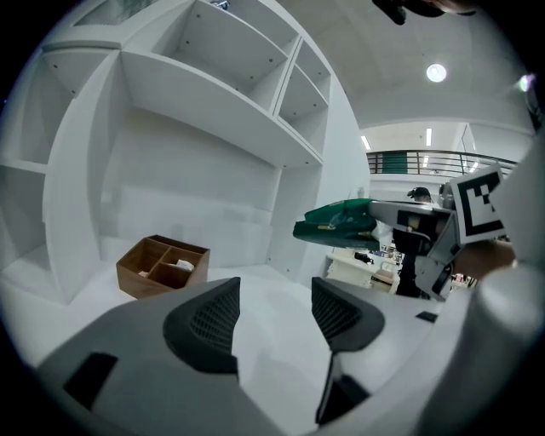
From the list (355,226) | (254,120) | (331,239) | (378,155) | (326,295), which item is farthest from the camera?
(378,155)

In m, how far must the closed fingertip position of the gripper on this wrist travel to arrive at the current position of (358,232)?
0.136

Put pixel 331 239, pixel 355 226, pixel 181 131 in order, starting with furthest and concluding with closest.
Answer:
pixel 181 131
pixel 331 239
pixel 355 226

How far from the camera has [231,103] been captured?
9.62 inches

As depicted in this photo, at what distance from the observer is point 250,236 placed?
56.8 centimetres

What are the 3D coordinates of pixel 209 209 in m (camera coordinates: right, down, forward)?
(-0.250, -0.033, 0.465)

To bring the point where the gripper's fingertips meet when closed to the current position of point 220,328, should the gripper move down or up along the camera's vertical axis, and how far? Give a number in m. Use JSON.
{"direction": "down", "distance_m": 0.018}

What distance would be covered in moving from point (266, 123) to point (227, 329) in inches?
16.47

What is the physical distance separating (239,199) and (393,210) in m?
0.520

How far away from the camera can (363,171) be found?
1.538m

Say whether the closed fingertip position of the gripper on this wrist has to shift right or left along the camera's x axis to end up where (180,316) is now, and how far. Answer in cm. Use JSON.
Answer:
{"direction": "left", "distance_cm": 4.8}

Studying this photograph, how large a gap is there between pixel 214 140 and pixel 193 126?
0.302ft

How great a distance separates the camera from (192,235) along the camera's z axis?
430 millimetres

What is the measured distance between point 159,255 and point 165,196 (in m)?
0.204

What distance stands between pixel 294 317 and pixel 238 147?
0.636m

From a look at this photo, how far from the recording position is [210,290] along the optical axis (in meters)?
0.066

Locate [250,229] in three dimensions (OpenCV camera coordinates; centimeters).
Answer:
(-10.2, 5.3, 56.4)

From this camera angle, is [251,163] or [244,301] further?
[251,163]

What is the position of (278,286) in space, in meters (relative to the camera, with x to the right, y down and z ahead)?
(0.016, 0.257, 0.444)

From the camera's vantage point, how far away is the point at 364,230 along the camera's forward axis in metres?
0.165

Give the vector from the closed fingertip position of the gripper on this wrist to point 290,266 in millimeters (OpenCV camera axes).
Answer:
(66, 157, 424)

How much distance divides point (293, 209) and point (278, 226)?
112 millimetres

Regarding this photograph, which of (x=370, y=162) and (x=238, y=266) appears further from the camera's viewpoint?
(x=370, y=162)

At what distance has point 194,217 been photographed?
17.01 inches

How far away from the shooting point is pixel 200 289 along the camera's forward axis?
6.5 cm

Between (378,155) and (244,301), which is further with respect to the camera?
(378,155)

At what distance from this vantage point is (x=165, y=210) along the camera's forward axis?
14.41 inches
